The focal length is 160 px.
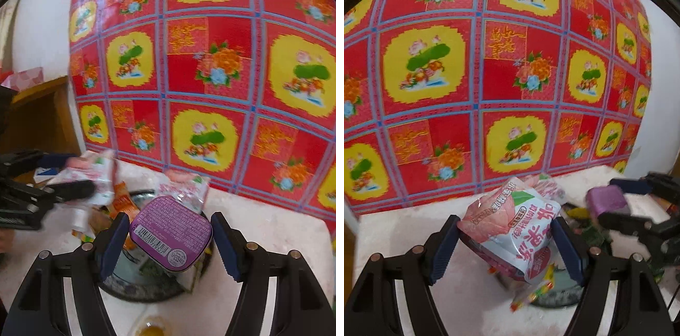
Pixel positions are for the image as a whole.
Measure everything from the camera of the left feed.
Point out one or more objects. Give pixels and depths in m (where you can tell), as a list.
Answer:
- small yellow jelly cup (152, 329)
- pale table (274, 233): 0.190 m
- orange packet (122, 201): 0.216 m
- flat purple tin (170, 233): 0.105 m
- pink pouch (186, 186): 0.216 m
- wooden cabinet (39, 119): 0.468 m

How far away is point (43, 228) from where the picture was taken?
0.203 meters

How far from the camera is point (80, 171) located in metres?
0.155

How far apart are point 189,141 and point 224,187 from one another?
111 millimetres

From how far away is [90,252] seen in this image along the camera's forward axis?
0.221 feet

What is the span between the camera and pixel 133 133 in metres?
0.335

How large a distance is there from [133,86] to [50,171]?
1.650 feet

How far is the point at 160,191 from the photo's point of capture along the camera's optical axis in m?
0.216

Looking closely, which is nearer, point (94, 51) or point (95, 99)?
point (94, 51)

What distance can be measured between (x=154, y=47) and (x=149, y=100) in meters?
0.100

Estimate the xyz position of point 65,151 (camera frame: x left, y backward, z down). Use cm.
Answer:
(36.1, -47.7, -5.9)

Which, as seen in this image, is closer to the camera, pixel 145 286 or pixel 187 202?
pixel 145 286

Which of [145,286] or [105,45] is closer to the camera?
[145,286]

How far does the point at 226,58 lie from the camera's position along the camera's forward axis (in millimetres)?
172

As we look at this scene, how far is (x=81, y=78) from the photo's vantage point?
12.39 inches

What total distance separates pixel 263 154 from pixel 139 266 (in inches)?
9.54

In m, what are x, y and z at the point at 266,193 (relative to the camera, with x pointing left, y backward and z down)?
(-0.180, -0.248, 0.045)

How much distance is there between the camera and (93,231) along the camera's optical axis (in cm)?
16.7
